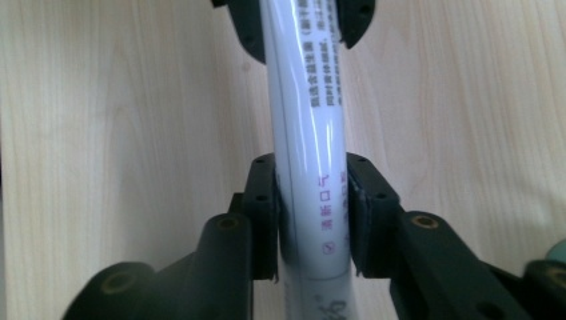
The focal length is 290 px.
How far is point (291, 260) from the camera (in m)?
0.084
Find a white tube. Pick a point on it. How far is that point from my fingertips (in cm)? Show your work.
Where the fingertips would meet: pixel (305, 176), depth: about 11.2 cm
White tube: pixel (299, 23), depth: about 6.8 cm
Forward = object depth - fingertip depth = 6.8 - 11.2 = -4.4 cm
Right of the fingertips: about -0.5 cm
Down from the fingertips: about -3.9 cm
Total distance = sqrt(forward^2 + right^2 + down^2) = sqrt((-4.4)^2 + (-0.5)^2 + (-3.9)^2) = 5.9 cm
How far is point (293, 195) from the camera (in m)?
0.079
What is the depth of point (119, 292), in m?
0.054
